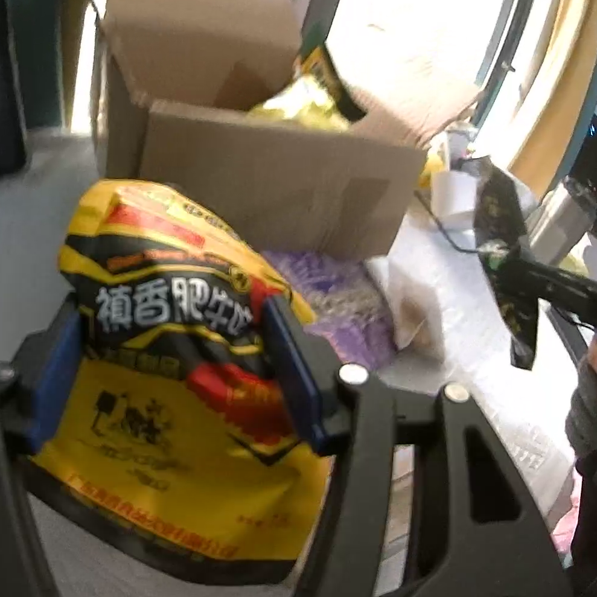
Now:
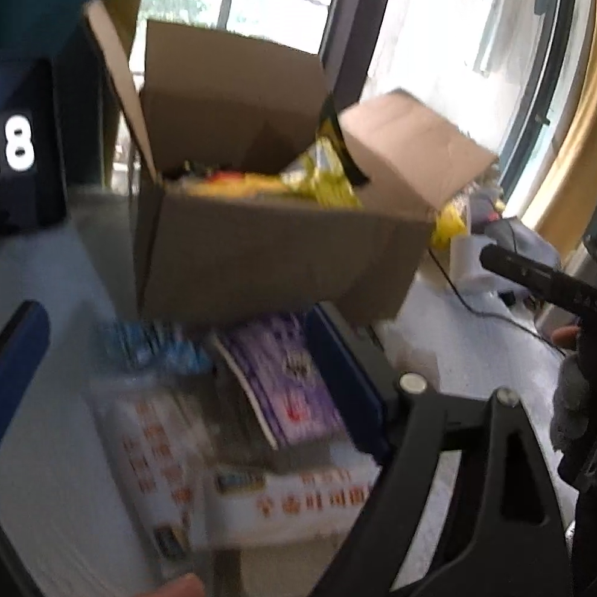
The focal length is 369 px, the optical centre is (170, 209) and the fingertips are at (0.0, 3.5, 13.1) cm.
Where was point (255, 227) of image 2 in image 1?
[249, 150]
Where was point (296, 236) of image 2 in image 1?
[292, 160]
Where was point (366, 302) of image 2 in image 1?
[361, 236]
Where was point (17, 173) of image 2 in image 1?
out of view
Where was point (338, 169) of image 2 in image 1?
[325, 100]
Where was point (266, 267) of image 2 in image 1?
[262, 195]
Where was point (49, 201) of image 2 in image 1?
[7, 147]
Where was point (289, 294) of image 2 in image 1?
[287, 225]
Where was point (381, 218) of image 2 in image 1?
[377, 146]
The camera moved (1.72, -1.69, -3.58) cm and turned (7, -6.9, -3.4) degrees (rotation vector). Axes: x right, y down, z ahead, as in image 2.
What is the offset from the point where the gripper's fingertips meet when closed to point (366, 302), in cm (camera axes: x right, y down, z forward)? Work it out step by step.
Match in image 1: (361, 236)
Lens distortion: too large to triangulate
Depth by eye ≈ 29.4 cm
Right of the camera ≈ 17.8 cm
Down from the camera ≈ 8.4 cm
Offset = (right, down, depth) − fingertips = (17.8, 8.4, 29.4) − (0.0, 3.5, 13.1) = (17.8, 4.9, 16.3) cm
Is that point where the fingertips would close? no
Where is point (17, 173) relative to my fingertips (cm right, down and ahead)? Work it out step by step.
Match in image 1: out of view, so can't triangulate
Depth by eye ≈ 33.0 cm
Right of the camera ≈ -14.7 cm
Down from the camera ≈ -3.5 cm
Offset = (right, down, depth) − fingertips = (-14.7, -3.5, 33.0) − (0.0, 3.5, 13.1) = (-14.7, -7.0, 19.9) cm
Is that point where the fingertips would close? no
